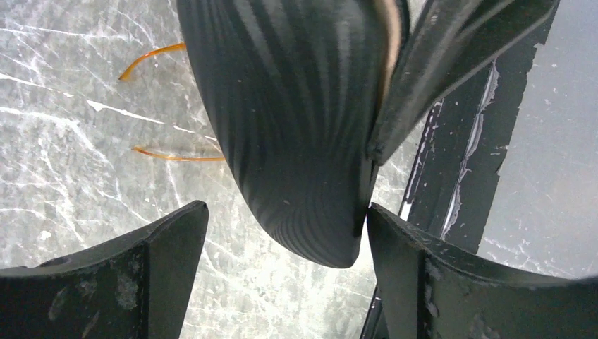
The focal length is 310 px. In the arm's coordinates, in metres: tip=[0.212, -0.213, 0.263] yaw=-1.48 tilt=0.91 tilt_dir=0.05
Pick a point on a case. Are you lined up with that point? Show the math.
Case: at (296, 127)
Where the gripper would land, going straight down: (285, 207)
Offset right in the picture: about 0.003 m
Offset up in the picture: about 0.030 m
Picture right, in the arm's axes = (cos(yaw), sin(yaw)) = (cos(-1.48), sin(-1.48)) = (0.091, -0.996)
Picture up, in the arm's axes = (-sin(yaw), cos(yaw)) = (0.996, 0.091)
Move = offset right * picture right + offset up * picture up = 0.003 * (0.091, -0.996) + 0.030 * (0.996, 0.091) = (0.030, 0.000) m
Goal = tip + move = (0.212, -0.213) + (0.030, 0.000) = (0.242, -0.213) m
Length of the move = sqrt(0.030^2 + 0.000^2) = 0.030 m
Lined up (within 0.02 m)? 0.030 >= 0.02, so no
